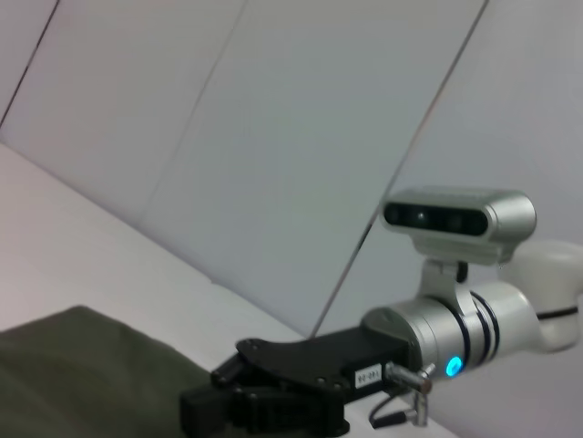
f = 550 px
does the spot at <91, 46> sit closer to the lens than the spot at <387, 102> does
a) No
b) Yes
a)
How far do you reckon the spot at <387, 102> is from the spot at <103, 96>?
a) 551 millimeters
b) 2490 millimeters
c) 1172 millimeters
a)
So how far away from us is the spot at <495, 95> in this picture?
a) 226 millimeters
b) 118 millimeters
c) 433 millimeters
d) 829 millimeters
d)
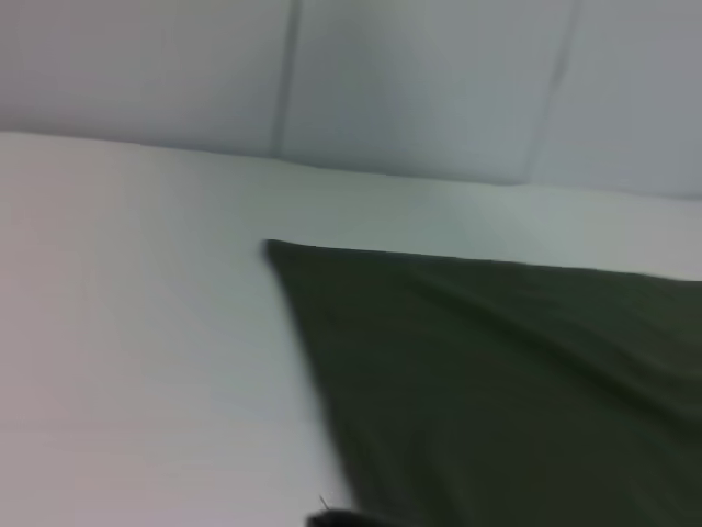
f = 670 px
does the spot at <700, 288> sit closer to the lens than the spot at <291, 295> does
a) Yes
b) No
b)
How far do you reckon the spot at <291, 295> is from the spot at <653, 461>?
a) 140 millimeters
b) 34 millimeters
c) 69 millimeters
d) 286 millimeters
d)
So how far away from us is the spot at <541, 164> in this picture?
a) 1049 millimeters
b) 1780 millimeters
a)
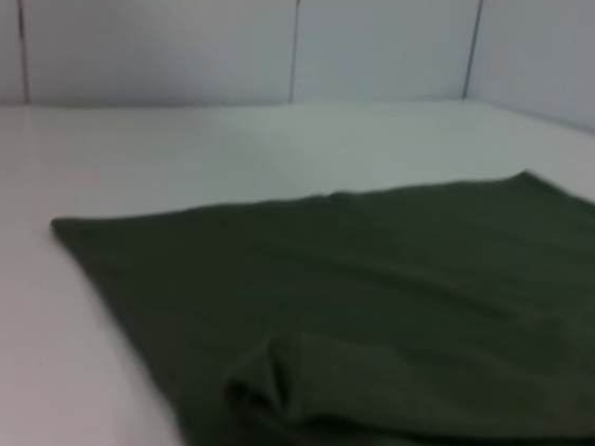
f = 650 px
does the spot at <337, 9> sit closer to the lens than the spot at <89, 227> does
a) No
b) Yes
a)
How far do you reckon the spot at <352, 220> is from the spot at <517, 263>?
a) 198 millimeters
b) 70 millimeters
c) 99 millimeters
d) 140 millimeters
d)
So how far away from us is the spot at <457, 184> in this picture?
a) 693 millimeters
b) 375 millimeters
a)
